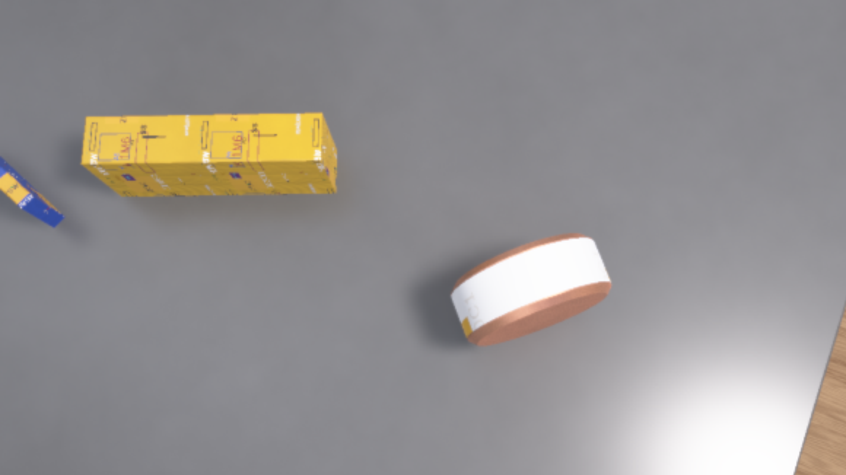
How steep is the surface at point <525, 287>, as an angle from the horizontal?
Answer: 10°
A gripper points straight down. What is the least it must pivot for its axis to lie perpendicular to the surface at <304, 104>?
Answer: 0°
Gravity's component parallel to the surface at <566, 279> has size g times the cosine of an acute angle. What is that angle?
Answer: 71°
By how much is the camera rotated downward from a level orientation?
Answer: 74°
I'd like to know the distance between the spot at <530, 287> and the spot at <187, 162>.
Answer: 0.205 metres
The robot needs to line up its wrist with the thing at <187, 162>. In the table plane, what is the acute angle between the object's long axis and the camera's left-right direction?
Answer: 0°
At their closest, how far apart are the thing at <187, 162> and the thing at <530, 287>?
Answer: 0.101 metres
